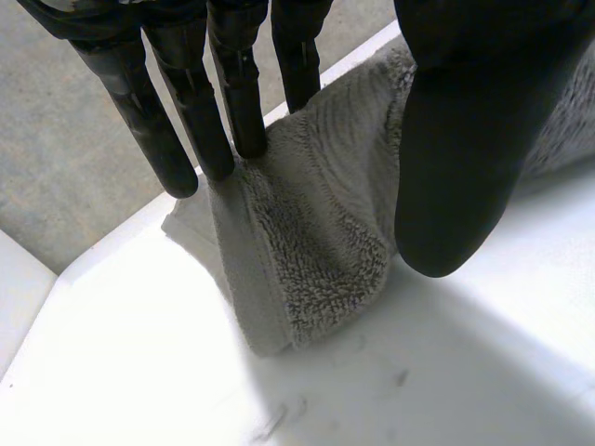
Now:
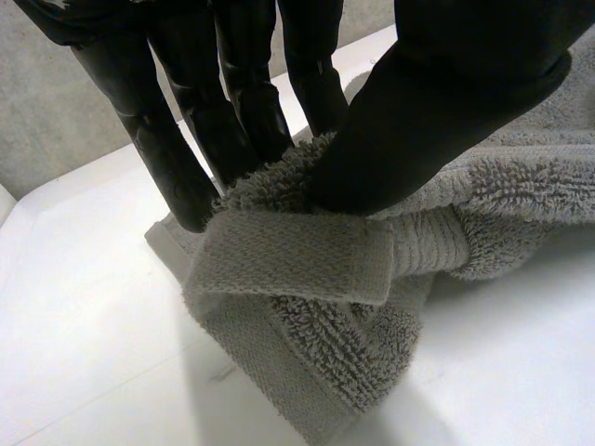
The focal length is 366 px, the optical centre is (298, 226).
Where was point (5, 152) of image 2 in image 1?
[41, 231]
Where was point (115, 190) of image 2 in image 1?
[142, 242]
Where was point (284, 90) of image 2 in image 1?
hidden
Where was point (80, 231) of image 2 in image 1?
[110, 291]
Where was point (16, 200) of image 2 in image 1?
[57, 275]
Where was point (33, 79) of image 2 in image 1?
[55, 155]
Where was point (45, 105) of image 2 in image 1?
[70, 177]
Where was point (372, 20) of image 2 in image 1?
[371, 22]
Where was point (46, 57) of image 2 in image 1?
[63, 131]
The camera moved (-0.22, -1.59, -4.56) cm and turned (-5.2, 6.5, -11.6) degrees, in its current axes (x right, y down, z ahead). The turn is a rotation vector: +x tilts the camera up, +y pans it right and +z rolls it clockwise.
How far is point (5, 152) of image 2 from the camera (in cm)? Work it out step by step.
Match in image 1: (41, 231)
Lens distortion: small
Corrected for the turn = (41, 231) rotated by (5.2, -6.5, 11.6) degrees = (-21, 135)
Parallax in x = -21 - 5 = -26 px
Pixels from centre = -21 - 298 = -319 px
Depth = (focal length · move right - pixels from centre · move ahead) / parallax = (366 · (-0.22) - (-319) · (-4.56)) / (-26) = (-80.52 - 1454.64) / (-26) = -1535.16 / (-26) = 59.0 cm
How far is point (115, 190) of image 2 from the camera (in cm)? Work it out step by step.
Match in image 1: (142, 242)
Lens distortion: small
Corrected for the turn = (142, 242) rotated by (5.2, -6.5, 11.6) degrees = (93, 171)
Parallax in x = 93 - 115 = -22 px
Pixels from centre = 93 - 298 = -205 px
Depth = (focal length · move right - pixels from centre · move ahead) / parallax = (366 · (-0.22) - (-205) · (-4.56)) / (-22) = (-80.52 - 934.8) / (-22) = -1015.32 / (-22) = 46.2 cm
